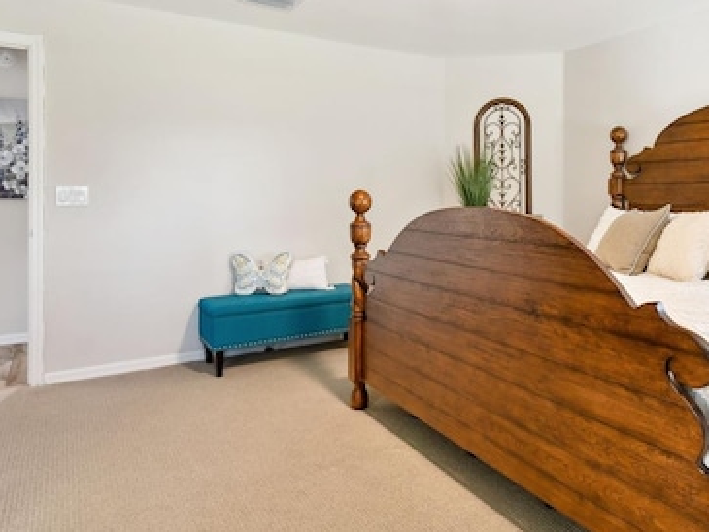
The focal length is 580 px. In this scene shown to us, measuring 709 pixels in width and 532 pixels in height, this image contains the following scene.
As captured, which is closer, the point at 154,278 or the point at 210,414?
the point at 210,414

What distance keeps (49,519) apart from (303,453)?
0.95m

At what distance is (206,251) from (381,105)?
5.89 ft

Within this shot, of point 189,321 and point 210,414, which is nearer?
point 210,414

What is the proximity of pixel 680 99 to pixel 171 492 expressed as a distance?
140 inches

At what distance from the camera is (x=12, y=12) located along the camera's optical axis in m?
3.51

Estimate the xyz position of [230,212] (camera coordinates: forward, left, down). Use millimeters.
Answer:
(4215, 858, -395)

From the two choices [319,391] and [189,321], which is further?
[189,321]

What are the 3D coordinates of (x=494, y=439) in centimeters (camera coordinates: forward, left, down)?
(212, -52, 63)

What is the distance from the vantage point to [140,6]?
3.74m

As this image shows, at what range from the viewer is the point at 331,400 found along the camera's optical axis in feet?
11.1

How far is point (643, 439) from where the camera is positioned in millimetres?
1489

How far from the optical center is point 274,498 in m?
2.34

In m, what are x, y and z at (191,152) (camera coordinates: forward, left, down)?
(4.05, 1.09, -0.79)

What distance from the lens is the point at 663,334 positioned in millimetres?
1394

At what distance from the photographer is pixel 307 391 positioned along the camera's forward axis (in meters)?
3.54

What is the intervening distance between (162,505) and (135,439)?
2.32 ft

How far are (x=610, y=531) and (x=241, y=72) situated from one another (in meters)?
3.61

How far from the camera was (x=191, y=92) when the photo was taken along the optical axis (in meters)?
3.99

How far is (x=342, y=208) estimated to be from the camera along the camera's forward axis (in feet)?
15.1

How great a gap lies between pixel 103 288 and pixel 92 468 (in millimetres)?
1522

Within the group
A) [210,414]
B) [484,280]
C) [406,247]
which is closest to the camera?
[484,280]

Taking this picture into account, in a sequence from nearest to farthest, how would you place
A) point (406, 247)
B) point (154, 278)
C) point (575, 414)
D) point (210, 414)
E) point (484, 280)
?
1. point (575, 414)
2. point (484, 280)
3. point (406, 247)
4. point (210, 414)
5. point (154, 278)
